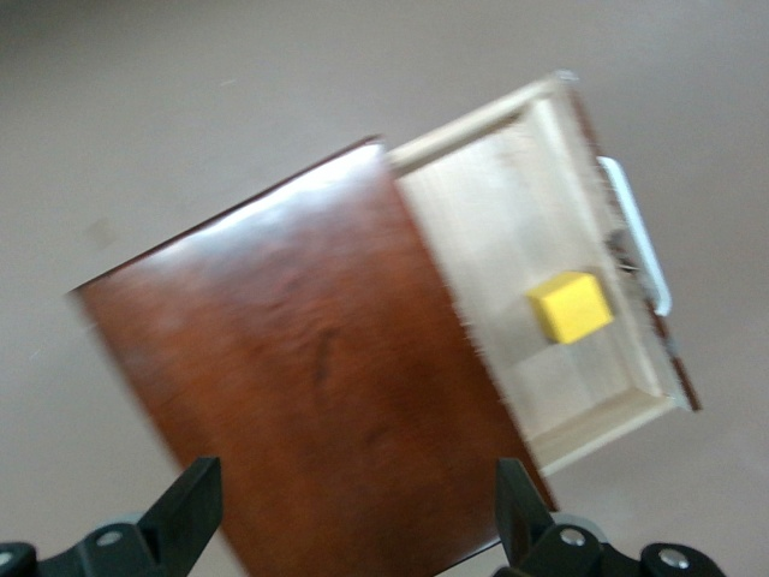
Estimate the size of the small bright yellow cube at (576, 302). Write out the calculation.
Real size ≈ 6.0 cm
Edge pixels: (540, 321), (601, 290)
Size in pixels = √((601 − 540)² + (321 − 290)²) = 68 px
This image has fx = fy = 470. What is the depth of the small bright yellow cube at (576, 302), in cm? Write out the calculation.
Distance from the camera = focal length × real size / size in pixels = 470 × 6.0 / 68 = 41.5 cm
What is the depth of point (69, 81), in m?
0.515
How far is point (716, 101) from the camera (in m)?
0.561
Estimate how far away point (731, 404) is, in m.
0.612
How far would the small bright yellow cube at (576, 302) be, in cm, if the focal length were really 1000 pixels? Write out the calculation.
Distance from the camera = focal length × real size / size in pixels = 1000 × 6.0 / 68 = 88.2 cm
